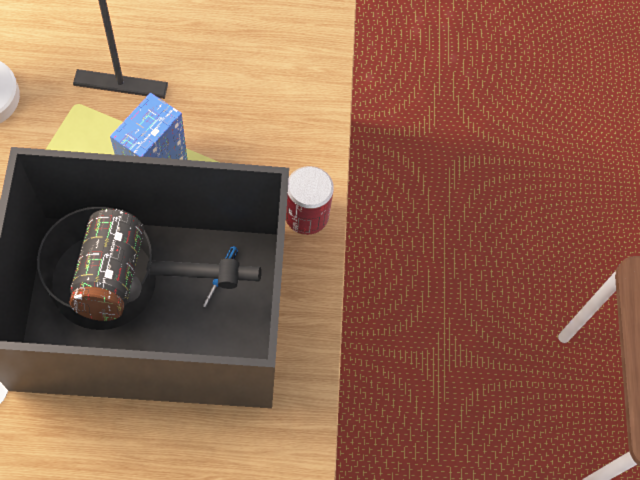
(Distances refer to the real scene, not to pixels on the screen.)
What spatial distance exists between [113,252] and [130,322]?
21.0 cm

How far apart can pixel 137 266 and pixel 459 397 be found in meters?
1.07

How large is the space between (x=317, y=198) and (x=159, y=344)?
0.33 m

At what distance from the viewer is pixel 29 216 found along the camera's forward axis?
4.947ft

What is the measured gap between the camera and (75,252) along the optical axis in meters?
1.59

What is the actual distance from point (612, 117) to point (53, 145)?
165.2cm

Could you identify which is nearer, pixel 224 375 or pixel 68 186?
pixel 224 375

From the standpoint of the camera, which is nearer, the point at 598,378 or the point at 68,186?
the point at 68,186

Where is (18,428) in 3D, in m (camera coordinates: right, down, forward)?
(-0.450, 0.281, 1.476)

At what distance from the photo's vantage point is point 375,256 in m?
2.51

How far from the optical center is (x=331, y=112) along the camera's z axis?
1.73m

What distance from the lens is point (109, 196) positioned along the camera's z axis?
1.53 meters

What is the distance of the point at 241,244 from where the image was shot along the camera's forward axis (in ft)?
5.30

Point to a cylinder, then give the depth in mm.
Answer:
(228,273), 1453 mm

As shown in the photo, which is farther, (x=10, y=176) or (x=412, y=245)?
(x=412, y=245)

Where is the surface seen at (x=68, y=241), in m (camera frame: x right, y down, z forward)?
(-0.400, 0.002, 1.572)

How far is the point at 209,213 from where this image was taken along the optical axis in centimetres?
156.5

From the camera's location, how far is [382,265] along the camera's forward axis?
98.63 inches
